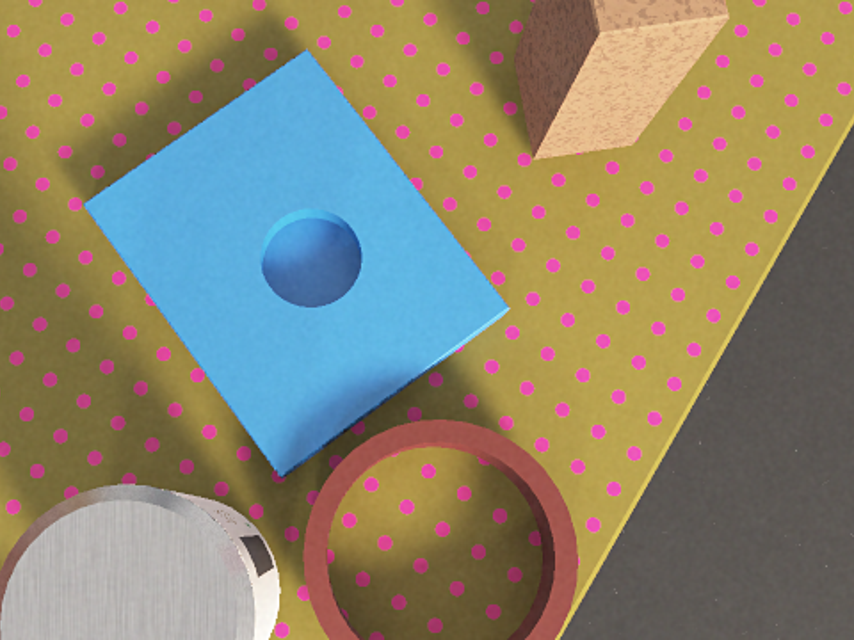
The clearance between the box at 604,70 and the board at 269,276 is 4.5 centimeters.
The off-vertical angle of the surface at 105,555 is 90 degrees.
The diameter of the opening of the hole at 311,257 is 3.6 centimeters.
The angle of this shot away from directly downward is 11 degrees.
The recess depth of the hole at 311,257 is 1.2 centimeters.
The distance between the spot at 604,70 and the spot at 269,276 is 14.1 centimeters.
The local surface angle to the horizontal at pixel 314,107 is 0 degrees.
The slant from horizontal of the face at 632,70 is 90 degrees.
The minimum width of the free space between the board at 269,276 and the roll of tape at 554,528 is 0.8 centimeters.
